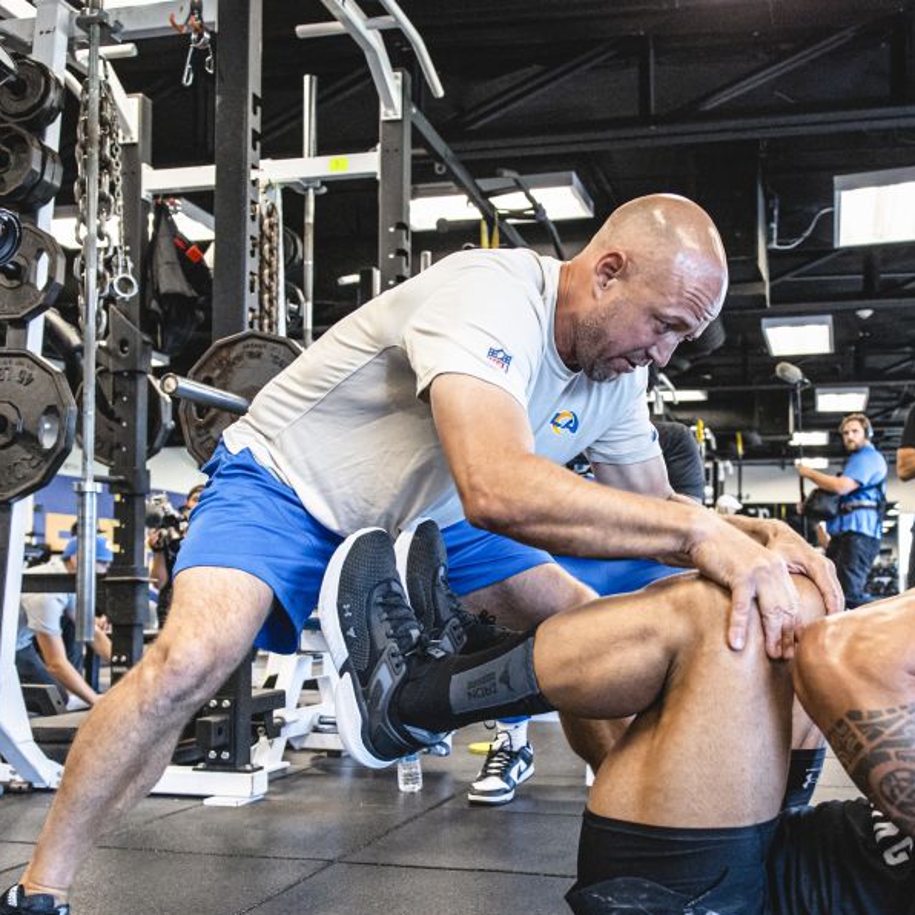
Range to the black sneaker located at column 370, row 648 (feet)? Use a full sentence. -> The distance from the camera to the black sneaker located at column 370, row 648 is 6.4 feet.
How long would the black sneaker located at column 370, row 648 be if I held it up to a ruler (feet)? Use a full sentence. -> The maximum extent of the black sneaker located at column 370, row 648 is roughly 1.2 feet.
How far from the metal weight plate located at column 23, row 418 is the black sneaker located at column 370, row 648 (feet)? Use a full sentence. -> The straight-line distance between the black sneaker located at column 370, row 648 and the metal weight plate located at column 23, row 418 is 5.0 feet.
